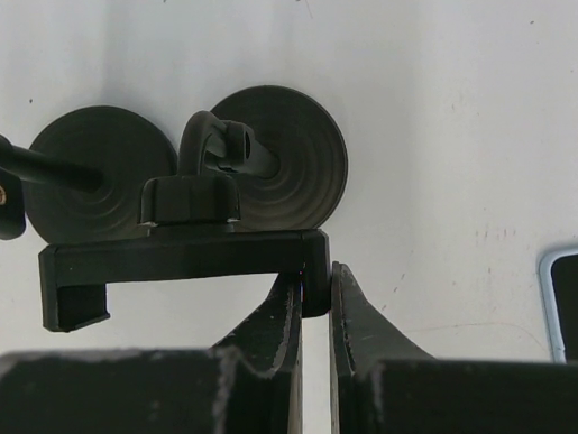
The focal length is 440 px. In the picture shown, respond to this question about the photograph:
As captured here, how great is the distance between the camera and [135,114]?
0.322m

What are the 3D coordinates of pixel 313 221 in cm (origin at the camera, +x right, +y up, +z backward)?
(1.8, -0.3, -31.4)

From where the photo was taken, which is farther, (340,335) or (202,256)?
(202,256)

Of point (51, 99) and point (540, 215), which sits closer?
point (540, 215)

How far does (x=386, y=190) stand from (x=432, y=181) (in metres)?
0.035

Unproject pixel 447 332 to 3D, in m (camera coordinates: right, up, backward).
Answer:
(0.117, -0.086, -0.316)

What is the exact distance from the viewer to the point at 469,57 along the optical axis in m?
0.326

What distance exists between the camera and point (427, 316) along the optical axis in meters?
0.317

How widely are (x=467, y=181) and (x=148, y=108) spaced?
9.62 inches

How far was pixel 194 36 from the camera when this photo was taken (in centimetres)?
33.6

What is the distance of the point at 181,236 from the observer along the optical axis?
11.7 cm

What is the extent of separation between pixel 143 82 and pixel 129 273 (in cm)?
25.5

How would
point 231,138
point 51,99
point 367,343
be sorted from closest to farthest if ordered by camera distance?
point 367,343 → point 231,138 → point 51,99

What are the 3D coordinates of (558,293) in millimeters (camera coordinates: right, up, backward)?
(197, -56, -304)

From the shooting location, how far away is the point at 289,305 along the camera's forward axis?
4.07 inches

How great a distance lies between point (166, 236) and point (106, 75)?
0.267 metres

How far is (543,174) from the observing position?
31.9 centimetres

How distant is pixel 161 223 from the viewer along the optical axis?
120mm

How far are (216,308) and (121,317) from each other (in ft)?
0.226

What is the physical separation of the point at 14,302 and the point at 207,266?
0.927ft

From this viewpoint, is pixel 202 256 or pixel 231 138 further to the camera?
pixel 231 138

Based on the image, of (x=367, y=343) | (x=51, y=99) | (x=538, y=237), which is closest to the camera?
(x=367, y=343)

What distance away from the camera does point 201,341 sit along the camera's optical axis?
32.4 cm
